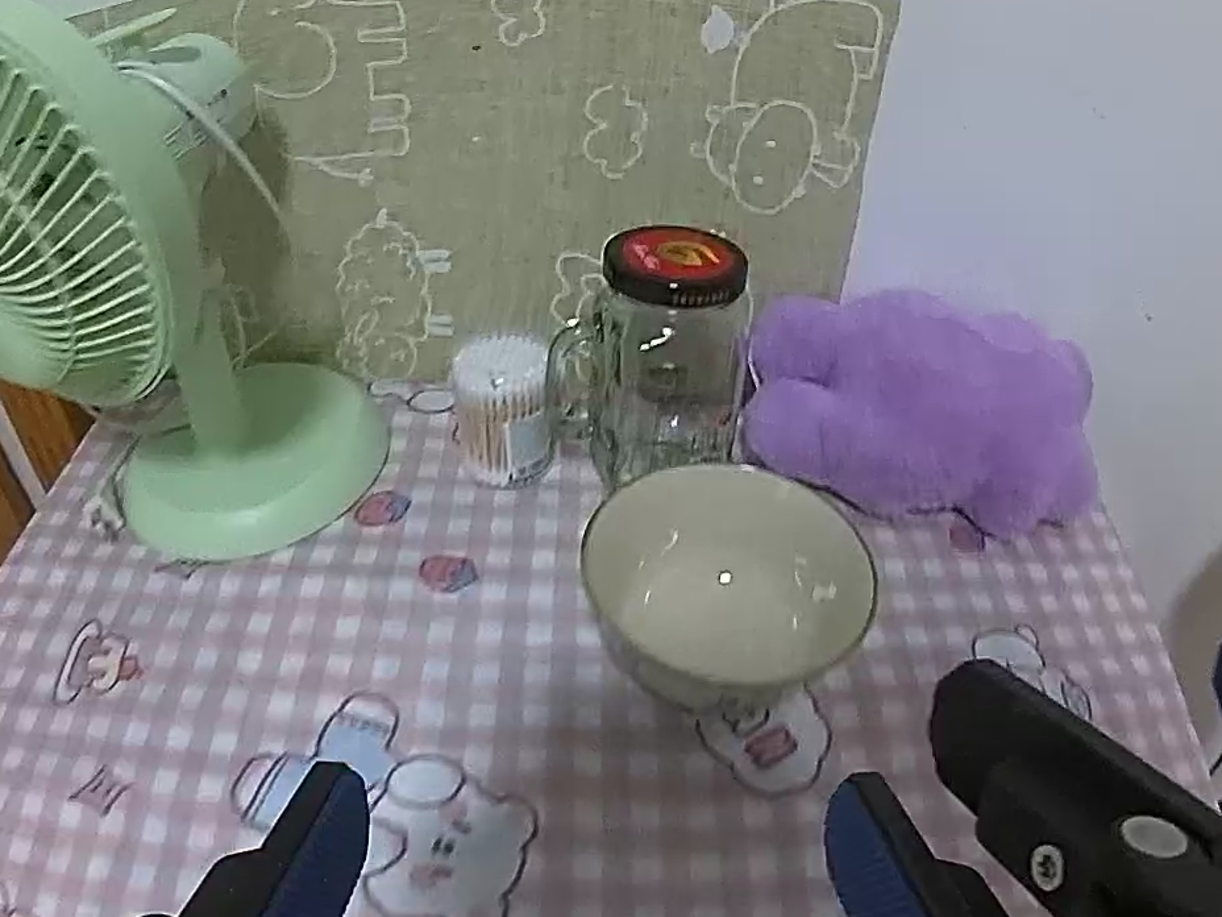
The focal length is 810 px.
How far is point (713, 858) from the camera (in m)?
0.32
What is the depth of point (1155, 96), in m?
0.33
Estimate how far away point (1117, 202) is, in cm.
38.8
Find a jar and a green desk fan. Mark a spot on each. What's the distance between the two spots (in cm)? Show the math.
Jar: pixel (647, 378), depth ≈ 39.3 cm
Green desk fan: pixel (40, 170), depth ≈ 20.9 cm
Offset across the image ≈ 22.4 cm
Depth offset = 39.3 − 20.9 = 18.4 cm
Straight-line distance = √(offset across the image² + depth offset²) = √(22.4² + 18.4²) = 29.0 cm
